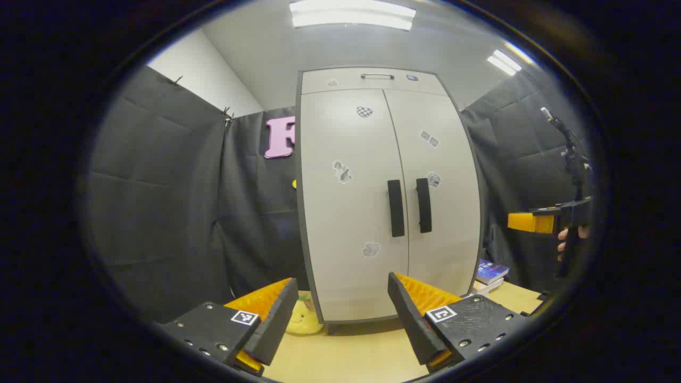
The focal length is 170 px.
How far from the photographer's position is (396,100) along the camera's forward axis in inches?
15.98

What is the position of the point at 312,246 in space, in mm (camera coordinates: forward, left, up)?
(389, 66, -143)

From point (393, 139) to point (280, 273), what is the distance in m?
0.887

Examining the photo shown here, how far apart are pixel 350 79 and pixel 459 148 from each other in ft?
1.353

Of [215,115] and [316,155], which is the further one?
[215,115]

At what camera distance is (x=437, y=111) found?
1.311 feet

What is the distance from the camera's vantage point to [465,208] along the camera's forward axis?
37.8 centimetres

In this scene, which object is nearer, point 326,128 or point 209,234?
point 326,128

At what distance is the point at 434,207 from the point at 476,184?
17.4 centimetres

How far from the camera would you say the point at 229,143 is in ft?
2.747

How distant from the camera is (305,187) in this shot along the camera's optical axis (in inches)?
15.66

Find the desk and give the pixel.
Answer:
(351,356)

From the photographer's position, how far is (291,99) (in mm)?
1979

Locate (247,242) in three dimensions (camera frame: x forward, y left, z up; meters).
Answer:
(0.763, 0.485, -0.284)

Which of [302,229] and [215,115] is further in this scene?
[215,115]

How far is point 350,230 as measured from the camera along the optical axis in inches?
15.35

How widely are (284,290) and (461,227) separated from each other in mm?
463

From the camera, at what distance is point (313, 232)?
39.1 centimetres
